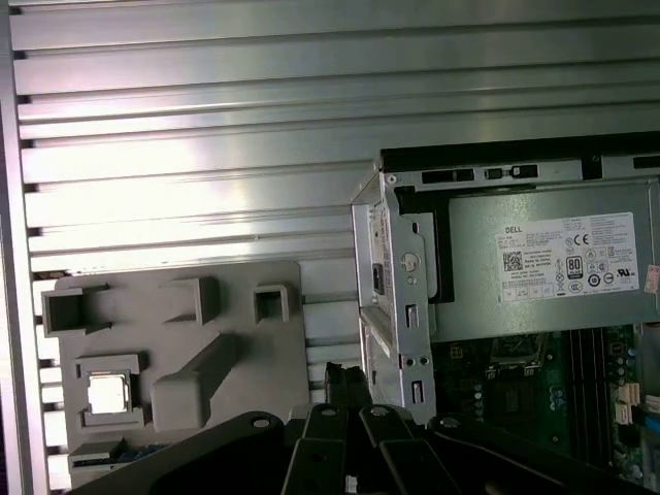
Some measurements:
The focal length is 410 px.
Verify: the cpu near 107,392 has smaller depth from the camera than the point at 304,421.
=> no
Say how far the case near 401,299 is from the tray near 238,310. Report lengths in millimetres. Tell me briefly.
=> From the case near 401,299 to the tray near 238,310 it is 203mm.
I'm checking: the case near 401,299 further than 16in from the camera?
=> no
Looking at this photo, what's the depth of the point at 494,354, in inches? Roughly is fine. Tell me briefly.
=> In this image, the depth of the point at 494,354 is roughly 14in.
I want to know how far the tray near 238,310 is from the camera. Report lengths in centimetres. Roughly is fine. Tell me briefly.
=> Looking through the camera, the tray near 238,310 is about 37cm away.
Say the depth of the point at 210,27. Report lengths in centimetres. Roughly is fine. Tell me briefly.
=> In camera coordinates, the point at 210,27 has a depth of 37cm.
